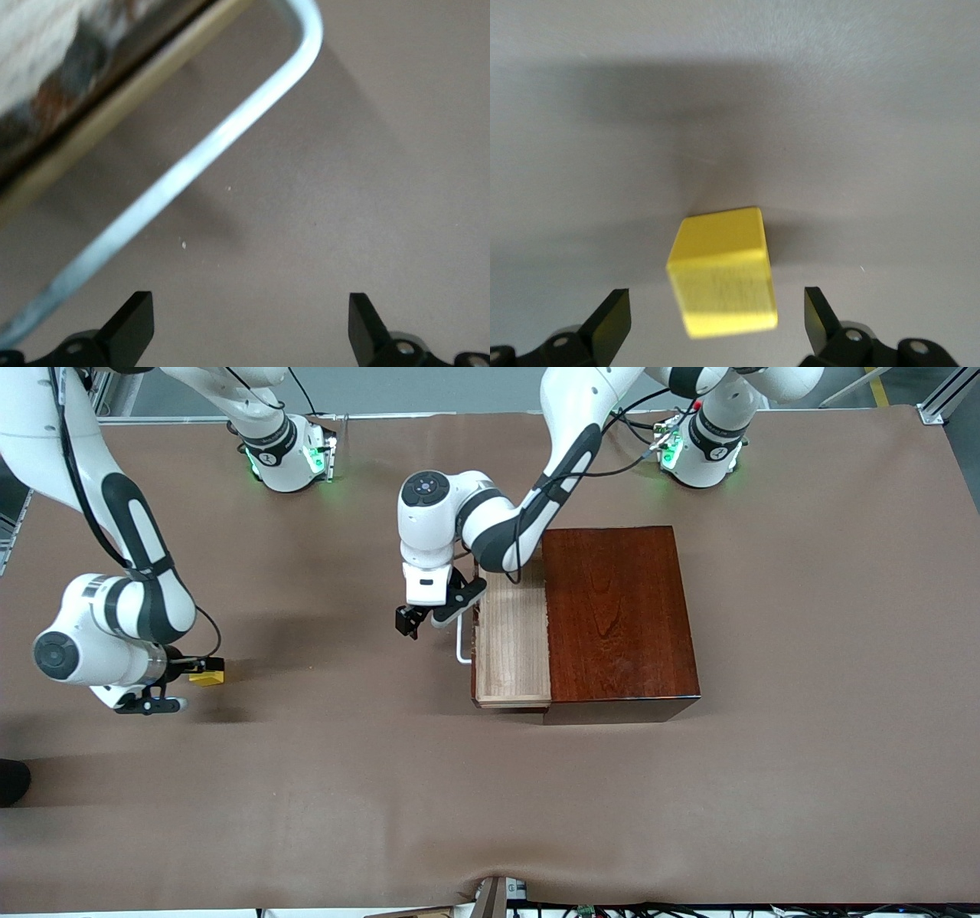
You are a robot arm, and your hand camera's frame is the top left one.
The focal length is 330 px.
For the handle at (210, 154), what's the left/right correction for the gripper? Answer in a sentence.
I need to move sideways to line up with the handle at (210, 154), and the move is 0.018 metres left.
